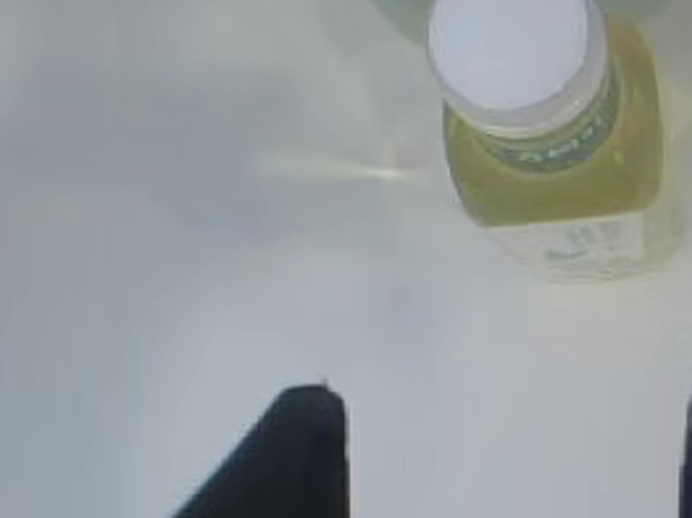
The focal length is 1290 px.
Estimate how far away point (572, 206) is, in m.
0.350
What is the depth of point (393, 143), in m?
0.504
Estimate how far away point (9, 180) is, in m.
0.530
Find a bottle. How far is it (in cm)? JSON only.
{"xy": [548, 82], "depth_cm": 28.5}
